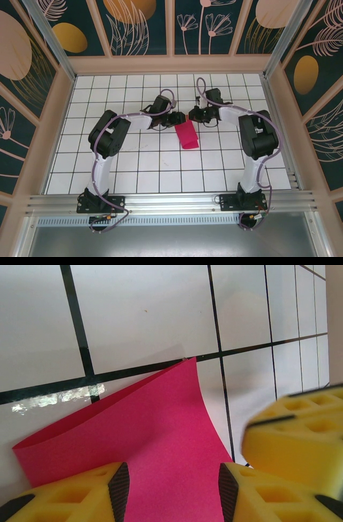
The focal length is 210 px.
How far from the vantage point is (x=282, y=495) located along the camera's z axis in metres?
0.069

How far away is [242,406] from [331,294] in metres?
0.470

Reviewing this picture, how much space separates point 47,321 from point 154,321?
0.170 ft

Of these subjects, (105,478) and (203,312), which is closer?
(105,478)

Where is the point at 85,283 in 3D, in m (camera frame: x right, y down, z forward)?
(-0.035, -0.046, 0.087)

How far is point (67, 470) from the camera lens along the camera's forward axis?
0.255ft

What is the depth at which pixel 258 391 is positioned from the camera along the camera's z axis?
0.200m

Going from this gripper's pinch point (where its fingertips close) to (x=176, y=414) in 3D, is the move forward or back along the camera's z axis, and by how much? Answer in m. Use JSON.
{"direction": "forward", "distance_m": 0.026}

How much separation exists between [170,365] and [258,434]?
5.9 centimetres

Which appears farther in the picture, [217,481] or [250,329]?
[250,329]

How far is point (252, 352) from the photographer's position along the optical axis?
191mm

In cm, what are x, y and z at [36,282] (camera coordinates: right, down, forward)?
(-4.8, -4.0, 7.5)

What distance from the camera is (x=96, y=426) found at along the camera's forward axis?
0.086 m

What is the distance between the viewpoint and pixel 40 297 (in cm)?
7.6

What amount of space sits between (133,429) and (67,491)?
3.7 cm

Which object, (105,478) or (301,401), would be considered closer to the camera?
(105,478)

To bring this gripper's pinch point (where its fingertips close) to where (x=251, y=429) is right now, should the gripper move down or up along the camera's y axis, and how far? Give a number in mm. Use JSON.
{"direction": "up", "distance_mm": 19}

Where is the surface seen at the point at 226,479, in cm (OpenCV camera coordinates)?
(2.2, 3.3, 8.3)

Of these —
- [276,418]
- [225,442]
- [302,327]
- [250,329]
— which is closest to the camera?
[276,418]

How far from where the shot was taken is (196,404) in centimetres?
13.2

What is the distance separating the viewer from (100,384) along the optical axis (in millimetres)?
92

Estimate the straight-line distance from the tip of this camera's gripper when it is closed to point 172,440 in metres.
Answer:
0.026

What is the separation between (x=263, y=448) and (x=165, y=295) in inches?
3.67

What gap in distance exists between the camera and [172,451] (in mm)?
119

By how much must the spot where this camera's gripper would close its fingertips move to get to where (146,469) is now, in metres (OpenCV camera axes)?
(-0.014, 0.003, 0.013)

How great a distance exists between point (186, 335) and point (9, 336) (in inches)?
3.50

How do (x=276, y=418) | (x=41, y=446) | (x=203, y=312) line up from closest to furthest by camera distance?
1. (x=41, y=446)
2. (x=276, y=418)
3. (x=203, y=312)
